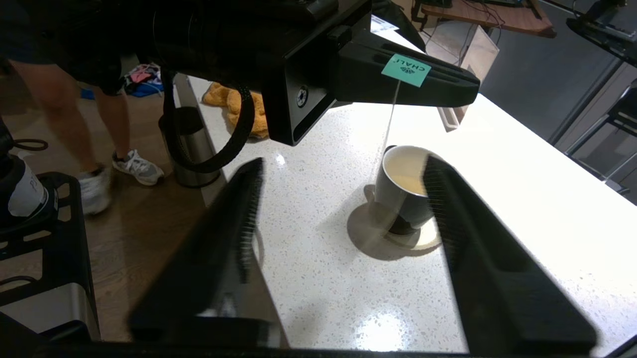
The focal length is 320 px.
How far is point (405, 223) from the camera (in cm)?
40.6
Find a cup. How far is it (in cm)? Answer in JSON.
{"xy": [401, 199], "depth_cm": 37.8}
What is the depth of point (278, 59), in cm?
15.5
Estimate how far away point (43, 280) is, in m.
0.41
